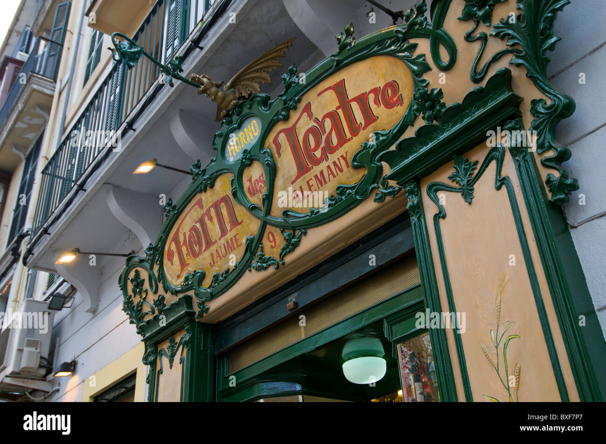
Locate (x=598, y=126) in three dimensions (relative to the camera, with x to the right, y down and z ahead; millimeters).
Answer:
(1224, -394, 2346)

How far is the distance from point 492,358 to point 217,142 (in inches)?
109

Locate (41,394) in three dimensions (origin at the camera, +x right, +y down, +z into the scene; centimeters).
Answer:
(-368, 243, 798)

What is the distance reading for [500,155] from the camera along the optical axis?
238 centimetres

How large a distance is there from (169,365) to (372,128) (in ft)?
8.26

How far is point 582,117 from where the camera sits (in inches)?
95.0

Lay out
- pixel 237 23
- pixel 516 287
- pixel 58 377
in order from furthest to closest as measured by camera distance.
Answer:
1. pixel 58 377
2. pixel 237 23
3. pixel 516 287

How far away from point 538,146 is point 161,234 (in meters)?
3.28

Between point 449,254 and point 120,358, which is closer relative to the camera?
point 449,254

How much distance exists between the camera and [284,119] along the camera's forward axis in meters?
3.68

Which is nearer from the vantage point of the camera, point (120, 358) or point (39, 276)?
point (120, 358)

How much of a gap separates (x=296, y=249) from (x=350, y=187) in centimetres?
59

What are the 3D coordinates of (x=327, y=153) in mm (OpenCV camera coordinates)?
(148, -406, 3352)

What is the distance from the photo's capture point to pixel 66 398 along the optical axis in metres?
7.18

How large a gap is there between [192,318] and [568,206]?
2902 millimetres

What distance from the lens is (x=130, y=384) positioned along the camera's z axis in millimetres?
5758

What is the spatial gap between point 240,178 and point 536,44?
2202 mm

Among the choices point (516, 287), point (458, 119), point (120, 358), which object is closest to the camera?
point (516, 287)

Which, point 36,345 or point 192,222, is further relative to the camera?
point 36,345

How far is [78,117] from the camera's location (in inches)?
284

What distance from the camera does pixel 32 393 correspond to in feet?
26.3

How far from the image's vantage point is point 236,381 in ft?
13.4

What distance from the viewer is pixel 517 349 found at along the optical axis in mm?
2086
